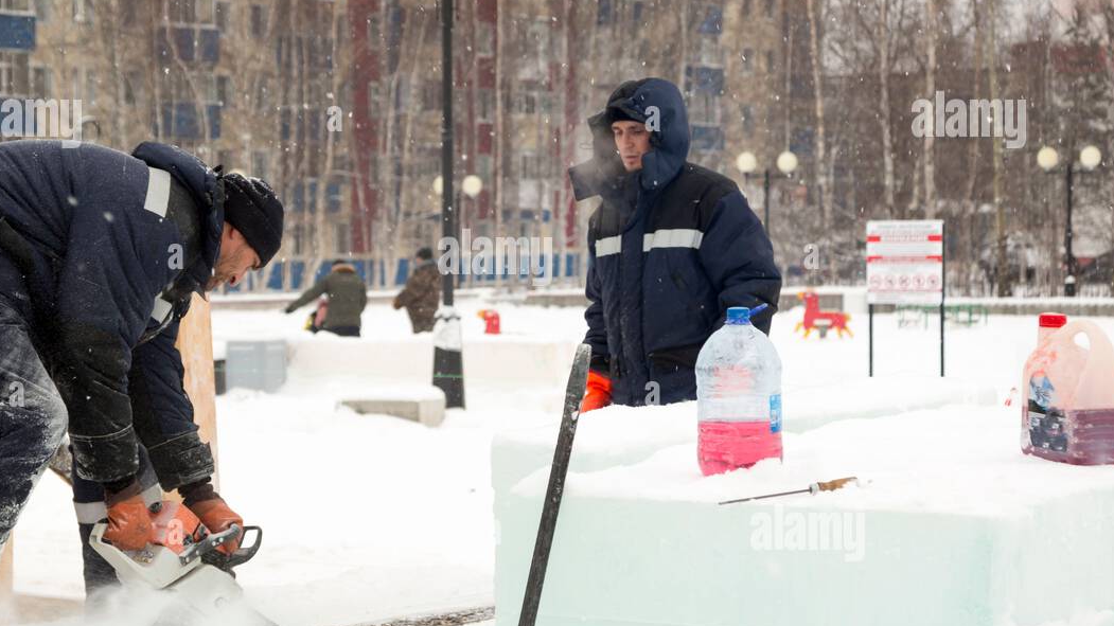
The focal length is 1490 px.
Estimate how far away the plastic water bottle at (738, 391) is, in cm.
293.9
